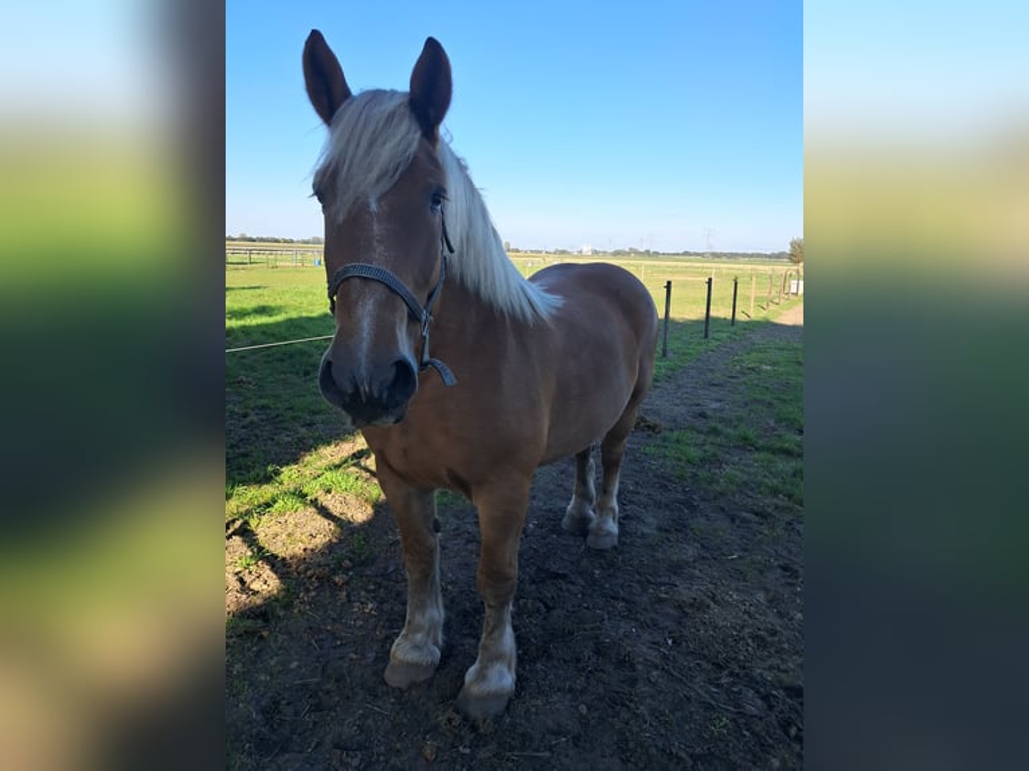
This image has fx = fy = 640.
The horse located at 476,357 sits 5.8 ft from the camera.
